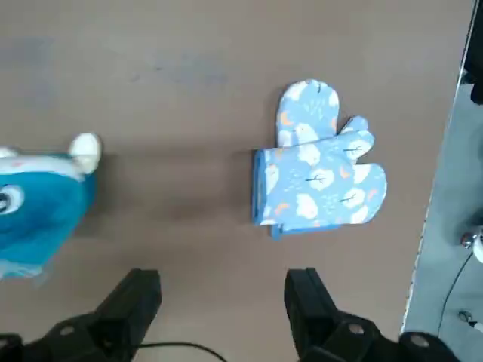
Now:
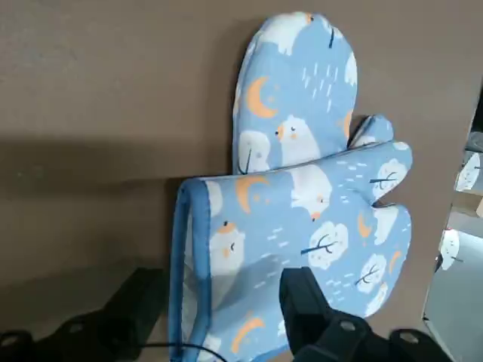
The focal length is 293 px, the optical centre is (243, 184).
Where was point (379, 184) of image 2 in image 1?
[351, 151]
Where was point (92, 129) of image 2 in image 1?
[227, 133]
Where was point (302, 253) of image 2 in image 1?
[306, 180]
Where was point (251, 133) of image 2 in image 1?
[283, 131]
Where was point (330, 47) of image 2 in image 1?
[318, 92]
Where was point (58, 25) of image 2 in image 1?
[218, 102]
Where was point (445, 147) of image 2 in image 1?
[424, 129]
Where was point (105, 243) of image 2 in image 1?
[230, 173]
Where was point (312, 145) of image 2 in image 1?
[313, 134]
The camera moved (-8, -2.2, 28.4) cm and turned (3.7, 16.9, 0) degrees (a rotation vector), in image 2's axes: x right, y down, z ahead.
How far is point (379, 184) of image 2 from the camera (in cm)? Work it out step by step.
Same point in image 1: (351, 151)
Lens distortion: small
With the camera's turn undone = (351, 151) rotated by (-3.7, -16.9, 0) degrees = (260, 172)
Parallax in x = 260 - 379 = -119 px
Pixels from centre = 260 - 243 = 17 px
Depth = (focal length * move right - pixels from centre * move ahead) / parallax = (293 * (-8) - 17 * 28.4) / (-119) = (-2344 - 482.8) / (-119) = -2826.8 / (-119) = 23.8 cm
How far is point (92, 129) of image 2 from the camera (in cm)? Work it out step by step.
Same point in image 1: (227, 133)
Lens distortion: small
With the camera's turn undone = (227, 133) rotated by (-3.7, -16.9, 0) degrees = (137, 150)
Parallax in x = 137 - 92 = 45 px
Pixels from centre = 137 - 243 = -106 px
Depth = (focal length * move right - pixels from centre * move ahead) / parallax = (293 * (-8) - (-106) * 28.4) / 45 = (-2344 - (-3010.4)) / 45 = 666.4 / 45 = 14.8 cm
